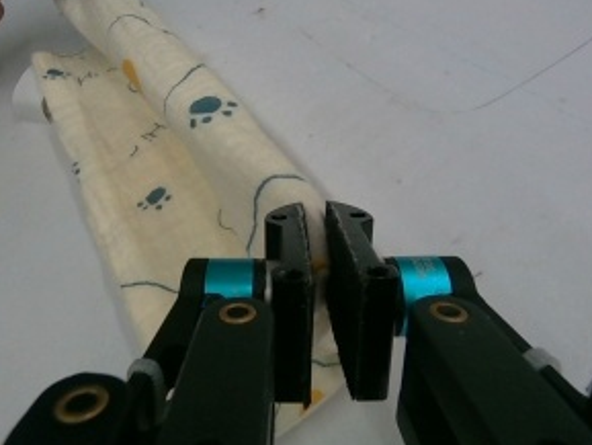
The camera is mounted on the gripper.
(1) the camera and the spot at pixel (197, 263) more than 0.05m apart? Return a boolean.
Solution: true
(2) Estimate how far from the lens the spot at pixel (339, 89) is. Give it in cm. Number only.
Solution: 22.2
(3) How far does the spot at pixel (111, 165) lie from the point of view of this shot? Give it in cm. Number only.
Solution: 22.3
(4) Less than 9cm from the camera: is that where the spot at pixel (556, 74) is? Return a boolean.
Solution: false
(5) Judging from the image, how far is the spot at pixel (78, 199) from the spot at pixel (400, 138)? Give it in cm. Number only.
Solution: 16.2
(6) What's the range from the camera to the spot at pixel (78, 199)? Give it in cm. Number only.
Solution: 22.4
